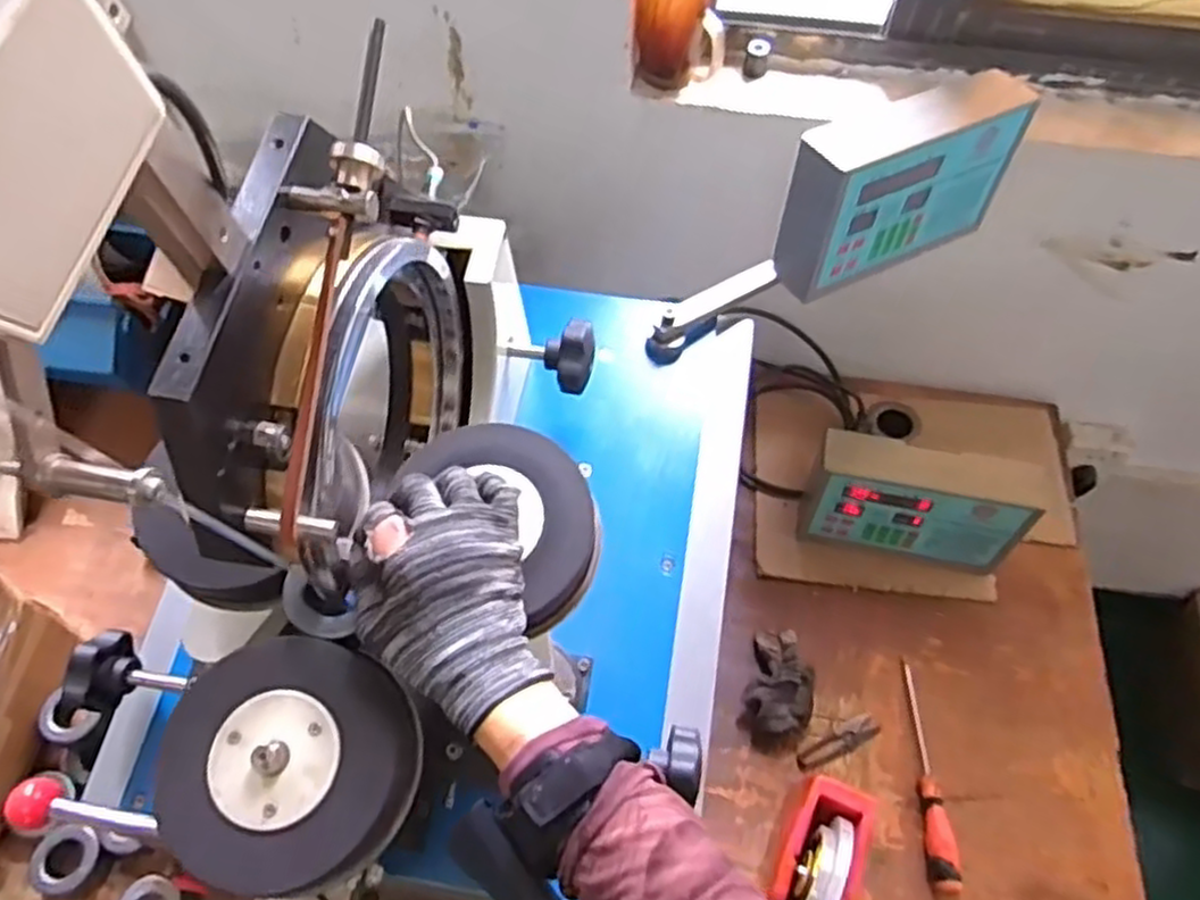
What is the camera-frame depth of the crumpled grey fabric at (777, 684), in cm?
84.9
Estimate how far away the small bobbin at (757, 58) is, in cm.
83.3
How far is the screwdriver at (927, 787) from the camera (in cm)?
81.4
